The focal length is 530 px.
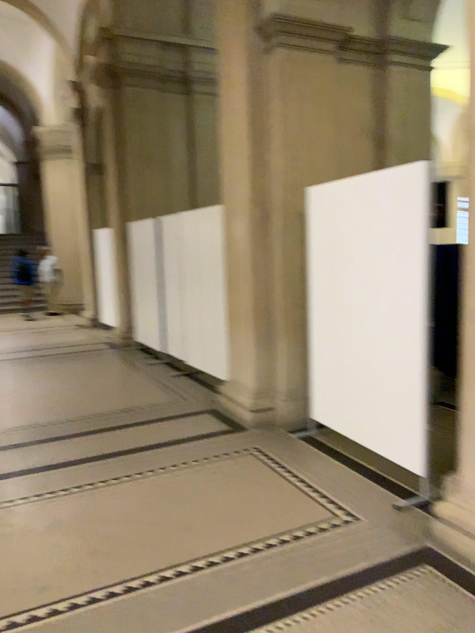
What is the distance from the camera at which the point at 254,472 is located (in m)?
3.49

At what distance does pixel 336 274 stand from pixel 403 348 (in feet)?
2.55

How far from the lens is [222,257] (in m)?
4.59

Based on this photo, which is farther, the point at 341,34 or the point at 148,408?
the point at 148,408

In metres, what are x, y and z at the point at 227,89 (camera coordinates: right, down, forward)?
(-0.09, -1.85, 4.30)

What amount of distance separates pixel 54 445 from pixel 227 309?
1771 millimetres

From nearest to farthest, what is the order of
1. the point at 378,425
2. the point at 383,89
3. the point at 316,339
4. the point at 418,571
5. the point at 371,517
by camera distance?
the point at 418,571 < the point at 371,517 < the point at 378,425 < the point at 316,339 < the point at 383,89

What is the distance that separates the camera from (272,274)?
170 inches

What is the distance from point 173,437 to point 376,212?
230cm

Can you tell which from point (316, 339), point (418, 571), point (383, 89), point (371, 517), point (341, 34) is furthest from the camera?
point (383, 89)

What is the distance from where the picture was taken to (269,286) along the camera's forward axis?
14.3 feet

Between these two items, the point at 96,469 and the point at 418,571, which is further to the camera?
the point at 96,469

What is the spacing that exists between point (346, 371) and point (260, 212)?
1505 millimetres

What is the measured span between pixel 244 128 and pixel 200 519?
2.96 m

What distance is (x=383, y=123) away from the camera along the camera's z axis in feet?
15.2

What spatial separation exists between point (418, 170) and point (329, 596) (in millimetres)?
2187

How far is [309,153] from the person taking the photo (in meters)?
4.29

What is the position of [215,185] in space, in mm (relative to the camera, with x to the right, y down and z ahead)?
(-215, -1196, 4863)

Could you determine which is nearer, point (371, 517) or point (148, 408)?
point (371, 517)

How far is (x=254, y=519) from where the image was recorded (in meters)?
2.88

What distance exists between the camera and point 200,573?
95.6 inches

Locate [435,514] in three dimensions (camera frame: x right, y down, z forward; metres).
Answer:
(0.98, 0.99, 2.61)

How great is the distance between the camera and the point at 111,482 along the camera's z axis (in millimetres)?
3404
